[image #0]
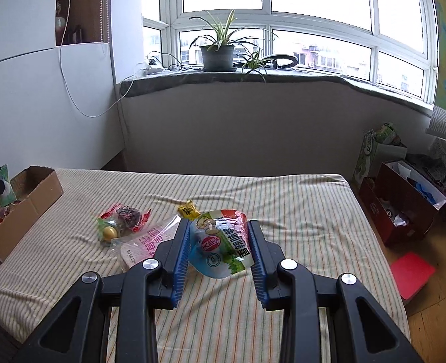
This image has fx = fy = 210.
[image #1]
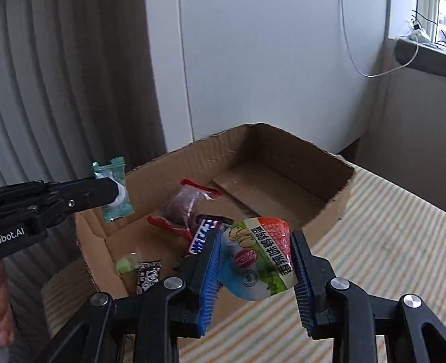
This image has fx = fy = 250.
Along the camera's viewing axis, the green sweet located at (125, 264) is 21.9 cm out.
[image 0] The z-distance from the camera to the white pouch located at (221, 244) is 9.6 cm.
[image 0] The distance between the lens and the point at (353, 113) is 67.4 cm.
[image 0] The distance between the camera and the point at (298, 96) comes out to 68.0 cm.
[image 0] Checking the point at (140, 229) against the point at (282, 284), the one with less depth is the point at (282, 284).
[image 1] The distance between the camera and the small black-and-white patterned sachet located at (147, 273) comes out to 20.9 cm.
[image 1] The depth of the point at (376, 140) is 66.9 cm.
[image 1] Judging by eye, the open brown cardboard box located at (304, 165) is 28.8 cm from the camera.
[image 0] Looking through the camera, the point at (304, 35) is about 111.8 cm away.
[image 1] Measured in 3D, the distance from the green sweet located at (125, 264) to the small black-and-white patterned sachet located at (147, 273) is 2.8 cm.
